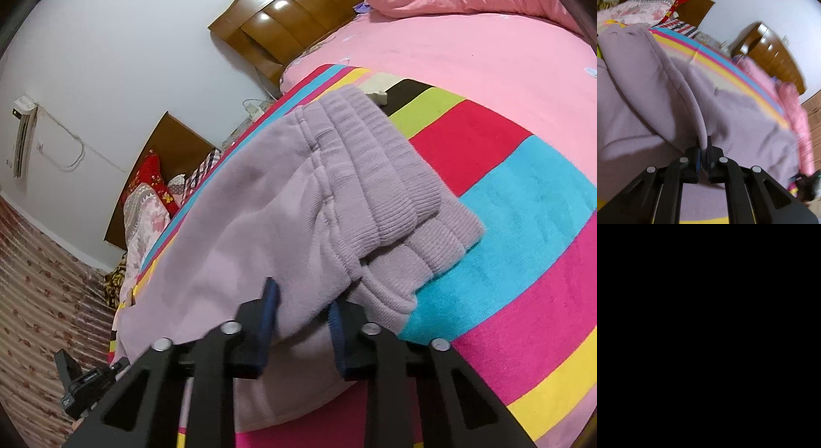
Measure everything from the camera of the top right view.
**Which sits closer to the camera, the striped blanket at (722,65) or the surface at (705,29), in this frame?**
The striped blanket at (722,65), by the look of it.

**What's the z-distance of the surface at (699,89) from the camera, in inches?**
Looks like 6.8 inches.

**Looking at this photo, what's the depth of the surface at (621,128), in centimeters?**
About 9.8 centimeters.

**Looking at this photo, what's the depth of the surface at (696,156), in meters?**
Approximately 0.080 meters.

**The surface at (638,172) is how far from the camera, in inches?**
About 3.4 inches from the camera.

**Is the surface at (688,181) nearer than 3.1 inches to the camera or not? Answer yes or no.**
Yes

